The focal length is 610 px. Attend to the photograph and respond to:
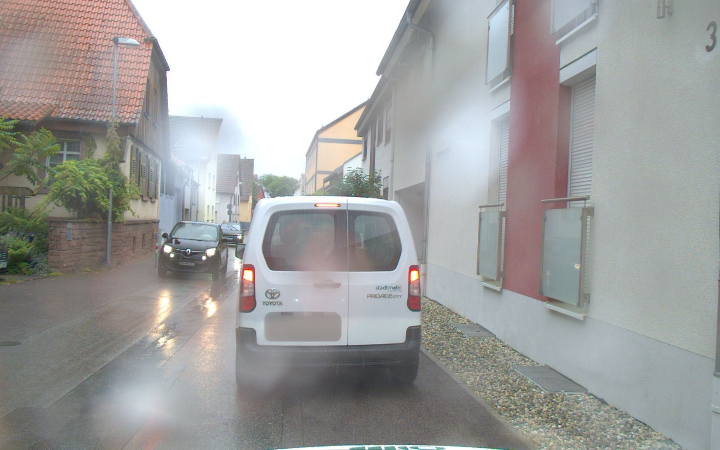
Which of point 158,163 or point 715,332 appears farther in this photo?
point 158,163

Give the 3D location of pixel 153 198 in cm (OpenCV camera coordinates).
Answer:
(-871, -87, 2487)

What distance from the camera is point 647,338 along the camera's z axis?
5.04 metres

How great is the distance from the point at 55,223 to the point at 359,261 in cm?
1230

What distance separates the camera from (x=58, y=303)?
420 inches

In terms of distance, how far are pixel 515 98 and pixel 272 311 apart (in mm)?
4904

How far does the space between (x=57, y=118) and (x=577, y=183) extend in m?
16.4

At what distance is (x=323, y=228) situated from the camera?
5485mm

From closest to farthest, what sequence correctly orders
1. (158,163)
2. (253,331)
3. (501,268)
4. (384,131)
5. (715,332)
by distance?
1. (715,332)
2. (253,331)
3. (501,268)
4. (384,131)
5. (158,163)

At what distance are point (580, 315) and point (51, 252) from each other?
1382cm

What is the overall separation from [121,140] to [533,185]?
1404 centimetres

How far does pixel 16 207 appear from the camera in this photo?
18.2 metres

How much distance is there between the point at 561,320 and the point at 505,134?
354 cm

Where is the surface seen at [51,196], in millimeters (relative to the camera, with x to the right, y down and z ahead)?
(-8044, -615, 15504)

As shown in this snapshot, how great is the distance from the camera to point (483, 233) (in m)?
9.47

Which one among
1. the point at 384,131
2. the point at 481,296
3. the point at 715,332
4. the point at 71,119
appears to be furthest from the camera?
the point at 384,131

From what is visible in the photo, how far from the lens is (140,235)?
2220cm

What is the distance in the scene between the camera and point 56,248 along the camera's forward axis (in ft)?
49.6

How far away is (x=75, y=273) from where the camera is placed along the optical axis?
15.8 meters

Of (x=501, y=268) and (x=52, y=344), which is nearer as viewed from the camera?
(x=52, y=344)

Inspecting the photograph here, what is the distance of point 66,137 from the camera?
60.7 feet

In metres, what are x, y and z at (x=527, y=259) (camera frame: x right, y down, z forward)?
(2.09, 0.47, 7.81)

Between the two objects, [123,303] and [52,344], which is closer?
[52,344]
